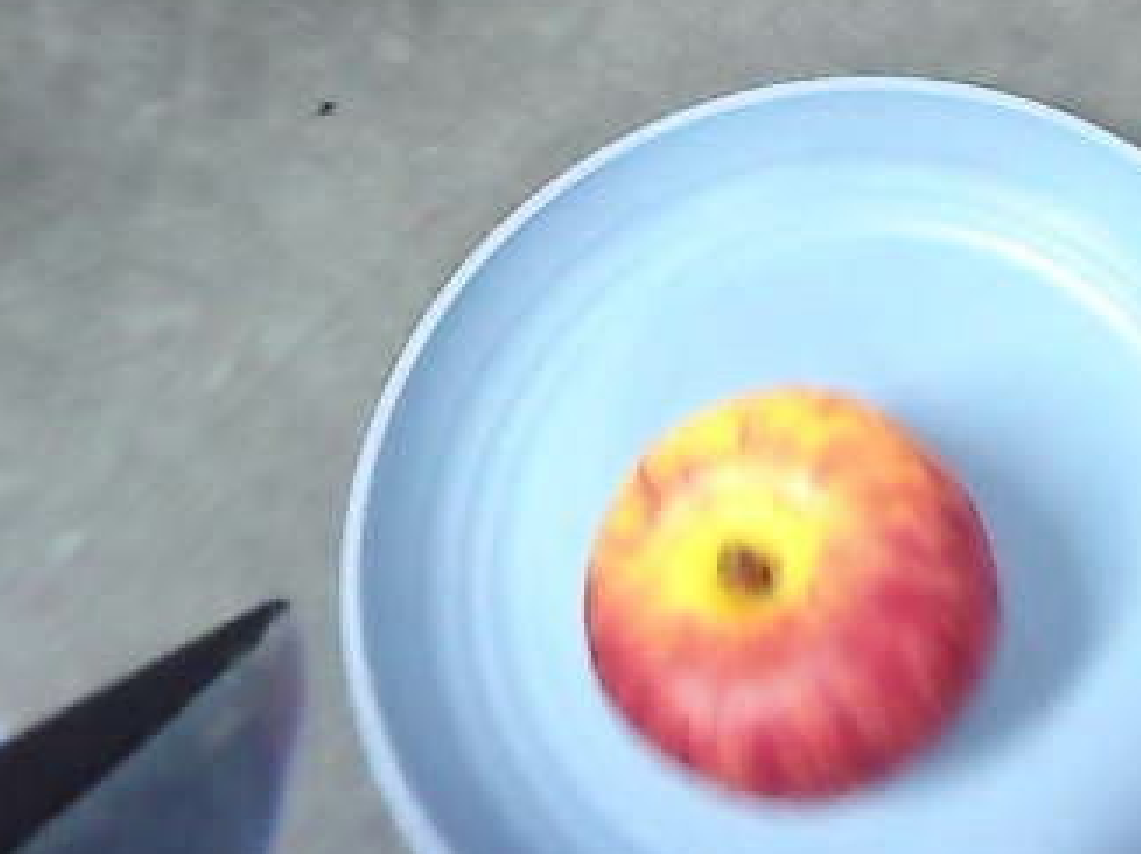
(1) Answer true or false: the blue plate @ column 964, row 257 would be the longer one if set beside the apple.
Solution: true
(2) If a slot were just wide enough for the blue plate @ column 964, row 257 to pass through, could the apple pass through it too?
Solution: yes
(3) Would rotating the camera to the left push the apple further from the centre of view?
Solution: yes
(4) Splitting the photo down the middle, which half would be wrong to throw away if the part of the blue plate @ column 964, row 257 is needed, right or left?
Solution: right
